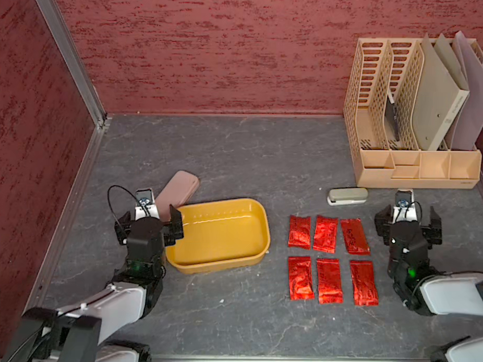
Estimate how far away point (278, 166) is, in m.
1.117
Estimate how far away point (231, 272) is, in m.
0.907
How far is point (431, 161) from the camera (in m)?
1.030
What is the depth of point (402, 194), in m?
0.784
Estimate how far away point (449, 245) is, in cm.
96.2
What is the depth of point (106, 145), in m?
1.163
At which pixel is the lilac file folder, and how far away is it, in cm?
(469, 129), 102.8 cm
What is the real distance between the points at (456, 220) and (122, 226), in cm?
84.0
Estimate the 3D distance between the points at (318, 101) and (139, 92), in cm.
57.8
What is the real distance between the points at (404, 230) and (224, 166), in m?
0.560
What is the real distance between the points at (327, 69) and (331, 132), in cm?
20.0
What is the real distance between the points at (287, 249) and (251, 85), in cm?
51.7
